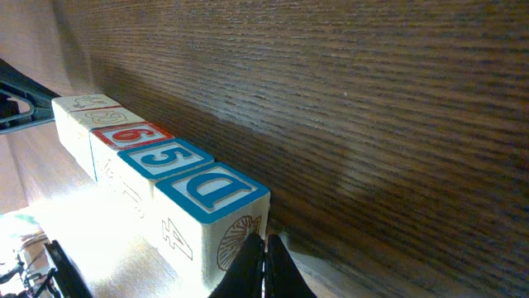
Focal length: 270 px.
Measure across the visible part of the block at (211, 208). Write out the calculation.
True size: about 4.2 cm
Endpoints: (164, 257), (244, 175)
Size in the image = sqrt((244 - 164)^2 + (257 - 175)^2) = 115 px
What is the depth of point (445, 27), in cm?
5.3
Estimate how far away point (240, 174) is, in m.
0.103
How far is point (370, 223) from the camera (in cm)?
7.4
